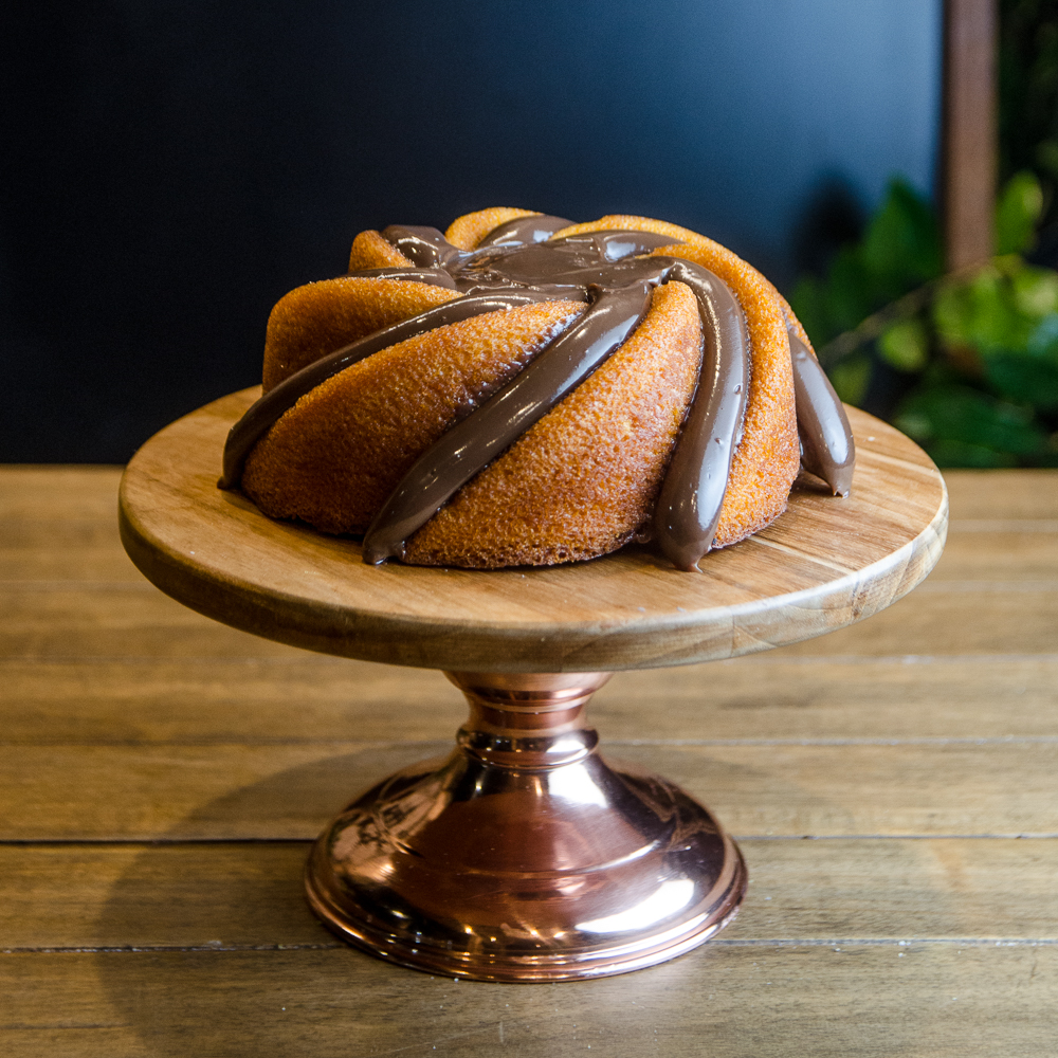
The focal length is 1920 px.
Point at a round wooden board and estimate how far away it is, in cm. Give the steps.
Location: (533, 604)
Edges: (133, 560), (927, 572)
Apparent span = sqrt((927 - 133)^2 + (572 - 560)^2) = 794 px
Physical span ≈ 27.2 cm
Depth = focal length * physical span / apparent span = 1920 * 27.2 / 794 = 65.8 cm
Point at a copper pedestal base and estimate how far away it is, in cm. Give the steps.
Location: (525, 851)
Edges: (315, 851), (737, 851)
Apparent span = 737 - 315 = 422 px
Physical span ≈ 17.1 cm
Depth = focal length * physical span / apparent span = 1920 * 17.1 / 422 = 77.8 cm
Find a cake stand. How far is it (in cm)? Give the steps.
Location: (527, 688)
Edges: (133, 561), (920, 580)
Apparent span = sqrt((920 - 133)^2 + (580 - 561)^2) = 787 px
Physical span ≈ 30.4 cm
Depth = focal length * physical span / apparent span = 1920 * 30.4 / 787 = 74.2 cm
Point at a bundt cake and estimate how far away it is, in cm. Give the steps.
Location: (537, 395)
Edges: (233, 429), (830, 390)
Apparent span = sqrt((830 - 233)^2 + (429 - 390)^2) = 598 px
Physical span ≈ 21.5 cm
Depth = focal length * physical span / apparent span = 1920 * 21.5 / 598 = 69.0 cm
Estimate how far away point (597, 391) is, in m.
0.674
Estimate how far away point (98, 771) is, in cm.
89.0
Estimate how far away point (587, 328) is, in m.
0.679
